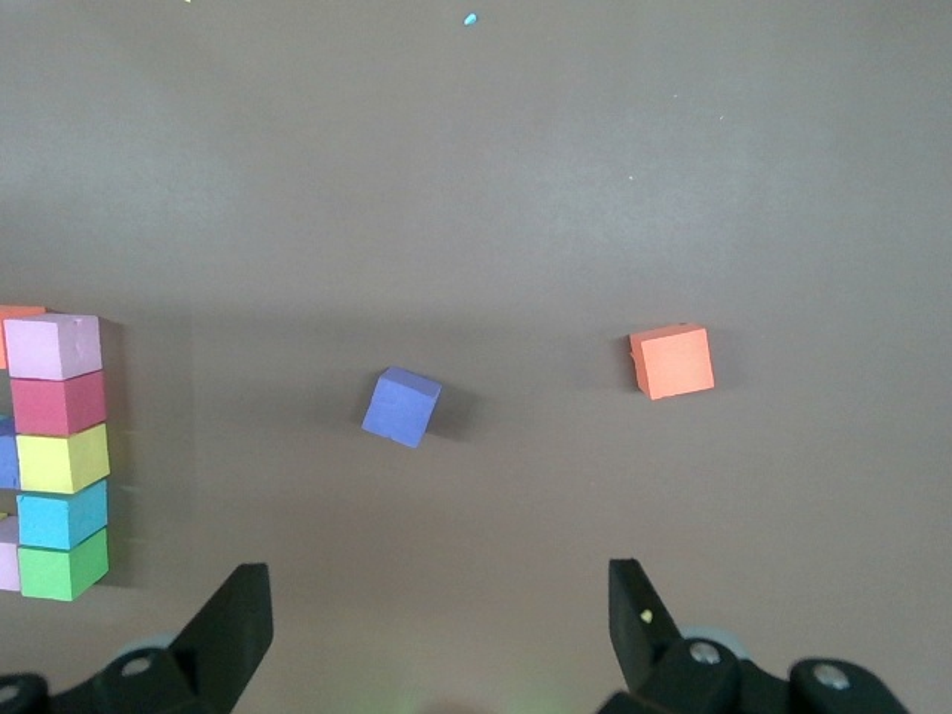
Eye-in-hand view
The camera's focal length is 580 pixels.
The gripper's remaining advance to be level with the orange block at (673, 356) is 390 millimeters.
